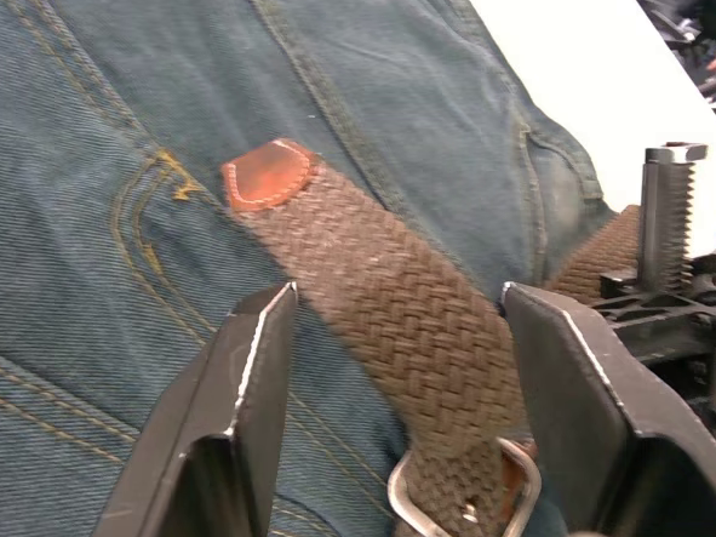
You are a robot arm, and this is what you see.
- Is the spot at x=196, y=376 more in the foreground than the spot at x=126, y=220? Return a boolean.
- True
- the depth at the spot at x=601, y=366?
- 67 millimetres.
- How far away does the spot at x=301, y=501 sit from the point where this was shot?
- 145 millimetres.
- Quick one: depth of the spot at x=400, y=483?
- 157 millimetres.
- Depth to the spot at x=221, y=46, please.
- 184 millimetres.
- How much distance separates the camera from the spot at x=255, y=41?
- 194 millimetres.
